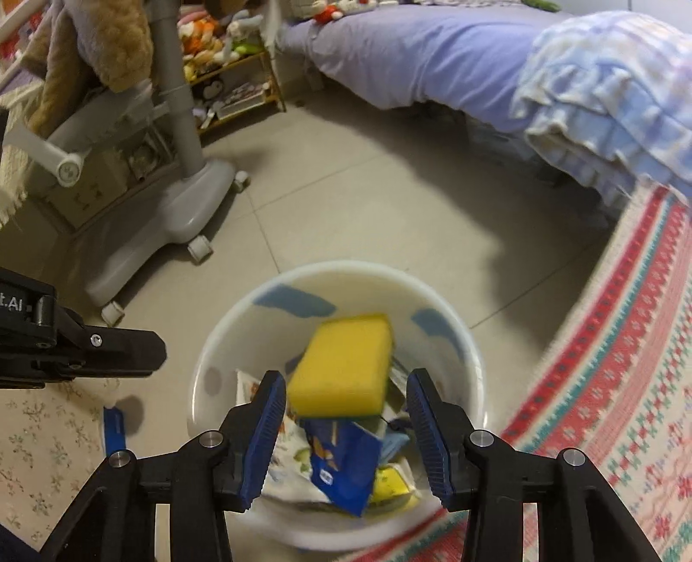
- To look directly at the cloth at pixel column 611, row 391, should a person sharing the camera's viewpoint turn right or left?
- right
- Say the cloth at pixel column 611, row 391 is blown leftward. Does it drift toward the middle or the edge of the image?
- the middle
